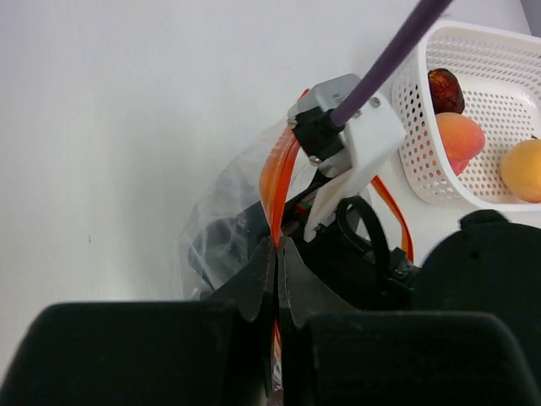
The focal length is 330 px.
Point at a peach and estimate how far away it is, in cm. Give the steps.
Location: (462, 137)
Edge pixels: (455, 113), (469, 159)
Apparent size = √((469 - 455)² + (159 - 113)²) = 48 px
Actual size ≈ 5.5 cm
Distance = focal length · actual size / apparent size = 330 · 5.5 / 48 = 37.8 cm
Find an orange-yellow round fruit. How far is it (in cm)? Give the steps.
Location: (521, 164)
Edge pixels: (520, 142), (520, 199)
Apparent size = 199 - 142 = 57 px
Actual size ≈ 7.9 cm
Distance = focal length · actual size / apparent size = 330 · 7.9 / 57 = 45.7 cm
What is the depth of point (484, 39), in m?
0.430
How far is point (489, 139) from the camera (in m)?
0.498
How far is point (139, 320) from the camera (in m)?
0.034
